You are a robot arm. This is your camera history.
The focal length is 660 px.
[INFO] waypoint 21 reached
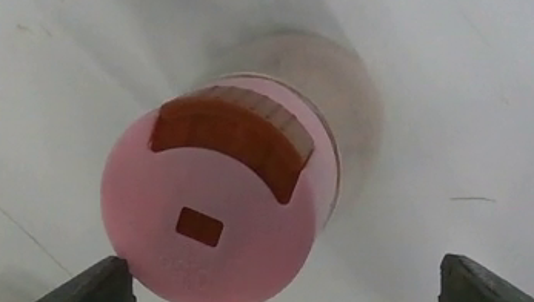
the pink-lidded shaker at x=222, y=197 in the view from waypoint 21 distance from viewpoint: 13 cm
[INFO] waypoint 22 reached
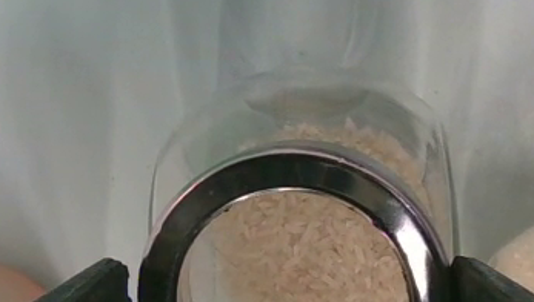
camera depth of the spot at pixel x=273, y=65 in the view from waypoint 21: 23 cm
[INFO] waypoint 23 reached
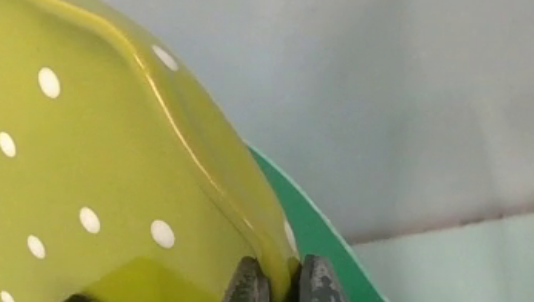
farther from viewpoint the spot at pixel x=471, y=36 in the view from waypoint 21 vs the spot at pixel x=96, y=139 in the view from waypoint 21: The spot at pixel x=96, y=139 in the view from waypoint 21
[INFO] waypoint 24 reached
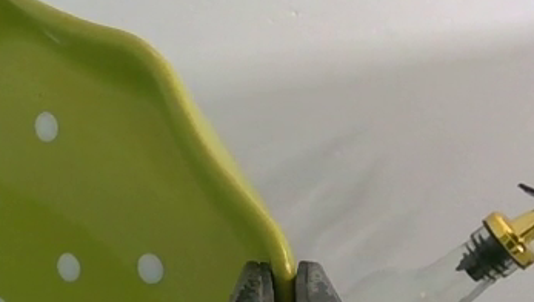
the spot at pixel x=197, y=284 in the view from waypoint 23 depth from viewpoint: 16 cm
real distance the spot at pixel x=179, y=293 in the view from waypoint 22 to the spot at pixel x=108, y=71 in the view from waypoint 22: 13 cm
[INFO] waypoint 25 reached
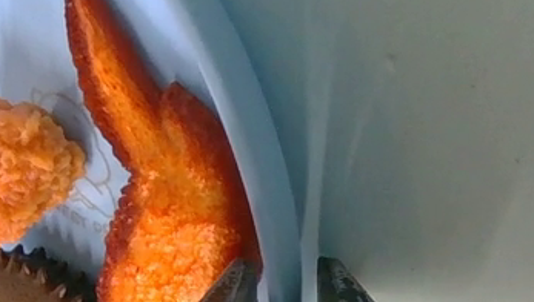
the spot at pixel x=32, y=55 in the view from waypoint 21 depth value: 25 cm
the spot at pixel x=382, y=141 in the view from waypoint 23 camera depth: 38 cm
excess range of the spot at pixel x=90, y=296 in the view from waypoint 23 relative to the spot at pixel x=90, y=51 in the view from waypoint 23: 3 cm
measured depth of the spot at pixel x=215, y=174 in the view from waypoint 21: 13 cm
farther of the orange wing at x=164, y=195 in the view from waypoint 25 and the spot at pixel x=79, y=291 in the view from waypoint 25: The spot at pixel x=79, y=291 in the view from waypoint 25
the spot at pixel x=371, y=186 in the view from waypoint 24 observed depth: 51 cm
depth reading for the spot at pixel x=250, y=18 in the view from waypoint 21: 23 cm
